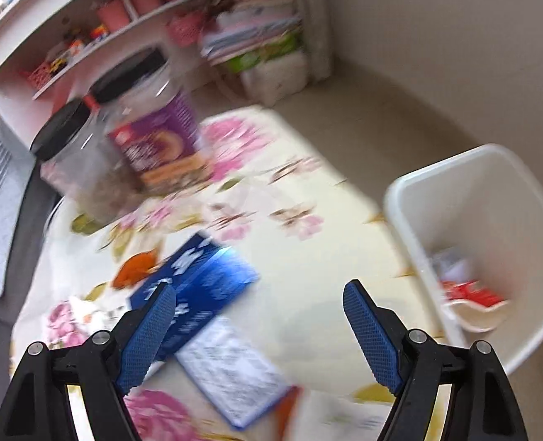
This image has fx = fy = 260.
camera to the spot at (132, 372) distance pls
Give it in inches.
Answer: 2.5 in
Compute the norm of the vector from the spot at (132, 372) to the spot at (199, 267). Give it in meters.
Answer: 0.139 m
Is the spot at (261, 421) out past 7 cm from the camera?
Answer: yes
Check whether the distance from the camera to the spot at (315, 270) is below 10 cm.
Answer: no
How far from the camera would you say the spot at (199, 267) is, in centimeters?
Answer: 20.0 cm
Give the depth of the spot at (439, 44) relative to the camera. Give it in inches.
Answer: 15.6 in
